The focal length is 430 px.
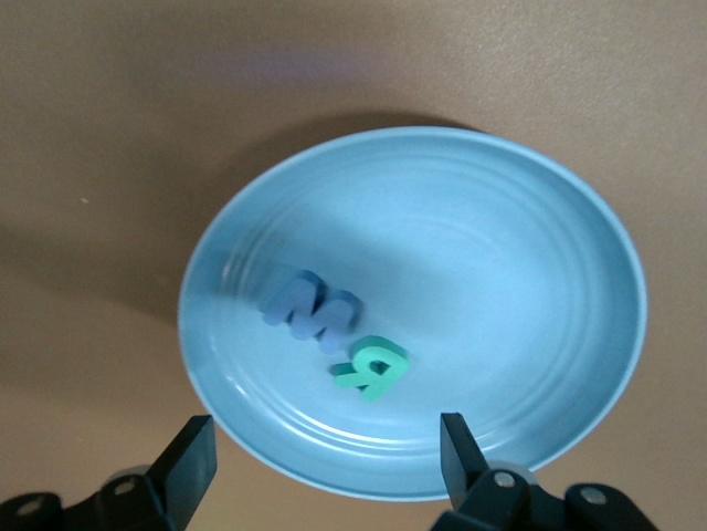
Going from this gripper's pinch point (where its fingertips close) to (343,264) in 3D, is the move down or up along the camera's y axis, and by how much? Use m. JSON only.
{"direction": "up", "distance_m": 0.061}

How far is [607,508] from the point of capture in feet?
0.306

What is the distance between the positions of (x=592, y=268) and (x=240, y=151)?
0.152 metres

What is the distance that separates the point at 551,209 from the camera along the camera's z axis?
0.166 metres

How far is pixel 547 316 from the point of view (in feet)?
0.639

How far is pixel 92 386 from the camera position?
0.235m

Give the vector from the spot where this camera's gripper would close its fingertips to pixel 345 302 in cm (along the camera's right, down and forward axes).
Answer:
(0.6, -4.4, 2.4)

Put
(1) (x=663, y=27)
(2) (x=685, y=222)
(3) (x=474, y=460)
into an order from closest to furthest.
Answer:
(3) (x=474, y=460)
(1) (x=663, y=27)
(2) (x=685, y=222)

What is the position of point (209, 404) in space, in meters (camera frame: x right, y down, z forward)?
(-0.068, 0.064, 0.199)

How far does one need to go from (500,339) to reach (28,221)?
22.3 centimetres

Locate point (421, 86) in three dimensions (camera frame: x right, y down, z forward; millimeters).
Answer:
(24, -66, 156)

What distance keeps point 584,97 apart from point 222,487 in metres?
0.288

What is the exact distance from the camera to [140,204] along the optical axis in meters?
0.183

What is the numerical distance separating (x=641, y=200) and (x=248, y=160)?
160 millimetres

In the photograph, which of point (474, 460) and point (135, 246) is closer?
point (474, 460)

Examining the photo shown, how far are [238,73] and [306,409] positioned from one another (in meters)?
0.162

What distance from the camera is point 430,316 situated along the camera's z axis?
0.649 feet

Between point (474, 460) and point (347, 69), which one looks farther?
point (347, 69)

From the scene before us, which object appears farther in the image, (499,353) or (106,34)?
(499,353)

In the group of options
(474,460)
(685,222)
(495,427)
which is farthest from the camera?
(495,427)

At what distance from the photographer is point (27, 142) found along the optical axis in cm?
17.3

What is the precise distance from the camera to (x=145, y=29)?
5.97 inches

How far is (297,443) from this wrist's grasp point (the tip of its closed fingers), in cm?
7.4

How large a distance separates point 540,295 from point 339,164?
0.350 ft

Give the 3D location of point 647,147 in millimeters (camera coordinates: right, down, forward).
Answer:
(112, -46, 163)

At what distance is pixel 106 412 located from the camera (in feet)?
0.799

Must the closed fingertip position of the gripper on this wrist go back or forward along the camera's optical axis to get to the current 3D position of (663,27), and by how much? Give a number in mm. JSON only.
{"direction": "back", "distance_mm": 19}
